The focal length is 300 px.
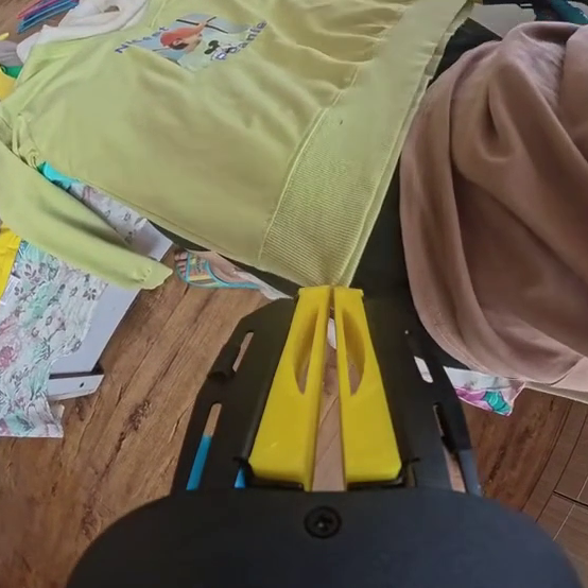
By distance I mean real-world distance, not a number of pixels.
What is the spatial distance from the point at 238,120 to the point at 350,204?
171 mm

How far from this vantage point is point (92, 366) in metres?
0.910

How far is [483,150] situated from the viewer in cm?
18.6

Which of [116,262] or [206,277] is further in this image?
[206,277]

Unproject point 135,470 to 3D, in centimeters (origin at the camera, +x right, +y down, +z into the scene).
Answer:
(-60.6, 64.5, 92.3)

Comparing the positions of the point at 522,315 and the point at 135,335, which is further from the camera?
the point at 135,335

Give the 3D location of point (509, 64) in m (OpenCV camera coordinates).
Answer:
(0.171, -0.192, 0.159)

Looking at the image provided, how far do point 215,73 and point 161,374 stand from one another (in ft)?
3.048

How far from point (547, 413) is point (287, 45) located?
1597 mm

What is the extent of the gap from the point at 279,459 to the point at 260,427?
0.010 meters

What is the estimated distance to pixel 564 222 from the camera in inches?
5.53

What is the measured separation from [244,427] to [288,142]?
0.838 ft

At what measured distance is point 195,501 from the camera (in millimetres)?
52

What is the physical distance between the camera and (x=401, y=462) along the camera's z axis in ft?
0.199

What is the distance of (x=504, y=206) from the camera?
0.591ft

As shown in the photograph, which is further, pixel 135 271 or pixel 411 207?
pixel 135 271

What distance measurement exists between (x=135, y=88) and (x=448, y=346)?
57.7 centimetres

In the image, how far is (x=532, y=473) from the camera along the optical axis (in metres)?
0.909

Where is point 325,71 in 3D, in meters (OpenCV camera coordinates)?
(0.036, -0.323, 0.363)

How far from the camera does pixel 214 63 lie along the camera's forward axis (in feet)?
1.327

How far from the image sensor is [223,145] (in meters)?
0.288

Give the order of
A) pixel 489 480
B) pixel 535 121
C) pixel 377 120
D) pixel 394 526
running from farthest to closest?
pixel 489 480 > pixel 377 120 > pixel 535 121 > pixel 394 526

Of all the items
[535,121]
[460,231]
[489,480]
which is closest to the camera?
[535,121]
